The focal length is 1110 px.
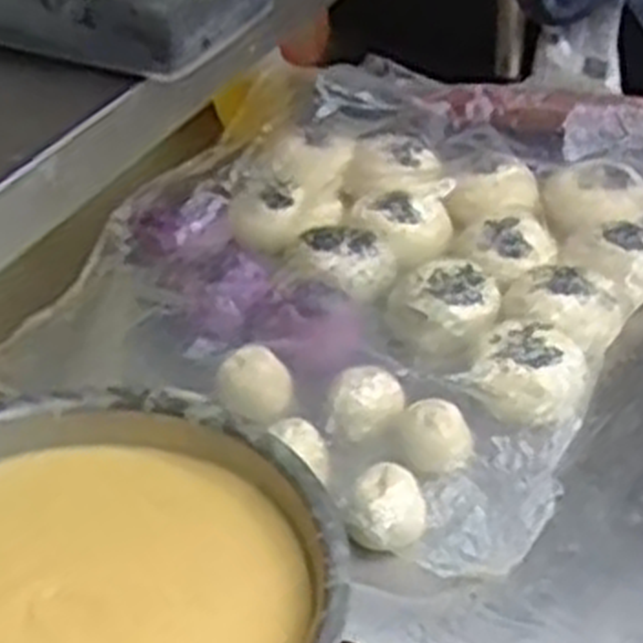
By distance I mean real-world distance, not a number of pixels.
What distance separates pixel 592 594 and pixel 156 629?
0.287 meters

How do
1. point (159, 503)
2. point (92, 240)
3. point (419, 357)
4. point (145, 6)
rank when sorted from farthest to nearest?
point (92, 240) > point (419, 357) > point (159, 503) > point (145, 6)

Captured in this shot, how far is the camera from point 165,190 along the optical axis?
103.1cm

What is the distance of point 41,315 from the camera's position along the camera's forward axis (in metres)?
0.996

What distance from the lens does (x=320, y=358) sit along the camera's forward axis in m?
0.901

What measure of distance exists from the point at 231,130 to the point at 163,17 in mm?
515

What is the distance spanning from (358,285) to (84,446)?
30.9cm

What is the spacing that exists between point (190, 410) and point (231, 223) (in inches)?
13.44

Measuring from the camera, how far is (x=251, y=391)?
0.849 metres

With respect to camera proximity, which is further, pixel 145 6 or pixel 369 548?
pixel 369 548

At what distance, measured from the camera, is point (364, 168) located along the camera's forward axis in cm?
108.4

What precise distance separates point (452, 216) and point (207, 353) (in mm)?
292

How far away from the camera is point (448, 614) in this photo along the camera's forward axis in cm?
70.9

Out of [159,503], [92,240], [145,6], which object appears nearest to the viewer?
[145,6]

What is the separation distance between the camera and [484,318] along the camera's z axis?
0.912 meters

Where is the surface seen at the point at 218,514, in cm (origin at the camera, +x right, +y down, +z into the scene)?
(-6.4, 12.0, 69.9)

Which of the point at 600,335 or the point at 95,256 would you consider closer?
the point at 600,335

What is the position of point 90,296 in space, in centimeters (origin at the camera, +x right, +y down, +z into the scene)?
(-19.5, -1.8, 100.2)

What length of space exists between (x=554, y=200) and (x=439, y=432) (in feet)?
1.186

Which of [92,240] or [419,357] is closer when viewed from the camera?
[419,357]

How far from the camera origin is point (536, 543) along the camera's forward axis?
75.6 cm

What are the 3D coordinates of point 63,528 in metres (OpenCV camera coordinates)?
(-0.157, 0.128, 0.702)

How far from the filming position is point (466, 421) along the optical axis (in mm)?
807
